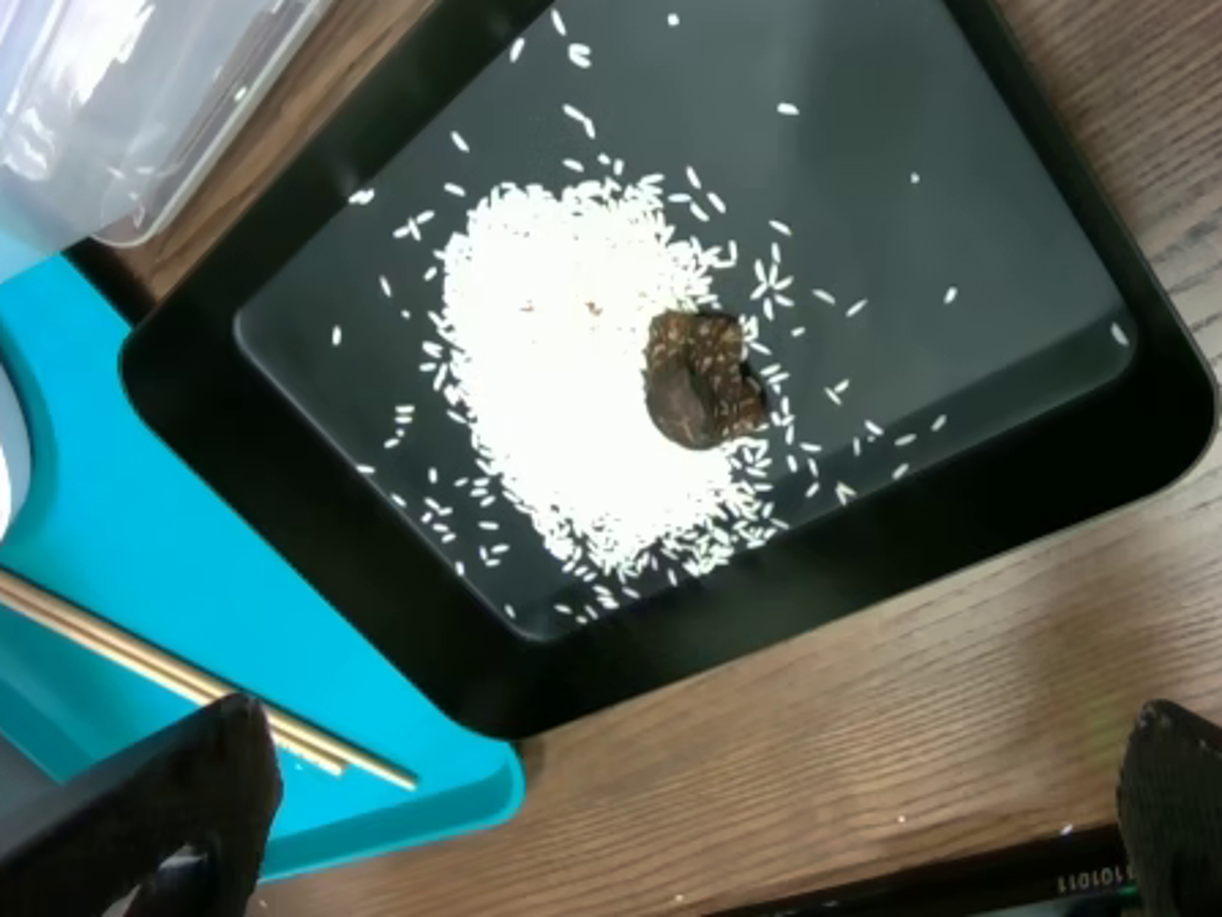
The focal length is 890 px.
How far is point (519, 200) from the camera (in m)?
0.255
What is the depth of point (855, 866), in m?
0.372
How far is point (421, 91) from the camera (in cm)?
24.0
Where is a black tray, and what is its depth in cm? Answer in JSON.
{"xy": [1026, 260], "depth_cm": 22.9}
